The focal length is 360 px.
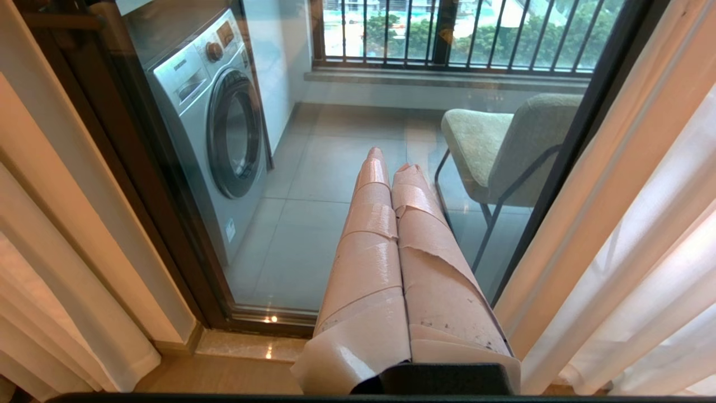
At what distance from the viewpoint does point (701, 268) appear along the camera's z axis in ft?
2.159

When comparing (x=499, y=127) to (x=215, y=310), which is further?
(x=215, y=310)

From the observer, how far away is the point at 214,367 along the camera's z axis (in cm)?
131.6

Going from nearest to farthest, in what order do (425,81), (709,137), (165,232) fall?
(709,137) → (425,81) → (165,232)

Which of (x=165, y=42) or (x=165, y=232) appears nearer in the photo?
(x=165, y=42)

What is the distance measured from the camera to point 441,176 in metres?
0.846

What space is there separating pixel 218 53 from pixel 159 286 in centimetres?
73.9

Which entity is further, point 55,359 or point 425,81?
point 55,359

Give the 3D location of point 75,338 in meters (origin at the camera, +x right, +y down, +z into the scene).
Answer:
(-0.761, 0.347, 0.969)

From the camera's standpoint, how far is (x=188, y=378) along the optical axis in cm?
129.4

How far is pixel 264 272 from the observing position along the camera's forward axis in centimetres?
121.5

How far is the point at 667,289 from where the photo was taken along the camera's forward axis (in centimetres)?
72.2

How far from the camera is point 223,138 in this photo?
33.63 inches

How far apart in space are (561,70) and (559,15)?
3.83 inches

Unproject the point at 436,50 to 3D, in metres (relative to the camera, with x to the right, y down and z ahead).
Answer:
(0.141, -0.285, 0.648)

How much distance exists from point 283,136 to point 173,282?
66.5cm

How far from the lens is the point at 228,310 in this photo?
1.332 metres

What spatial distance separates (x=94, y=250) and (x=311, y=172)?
0.595 metres

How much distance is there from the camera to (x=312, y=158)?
0.860 meters

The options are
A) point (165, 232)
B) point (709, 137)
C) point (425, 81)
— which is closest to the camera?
point (709, 137)

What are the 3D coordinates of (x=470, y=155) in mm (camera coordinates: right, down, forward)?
(246, -118, 793)

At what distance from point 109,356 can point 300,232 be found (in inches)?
27.87

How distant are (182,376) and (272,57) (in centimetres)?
117.2
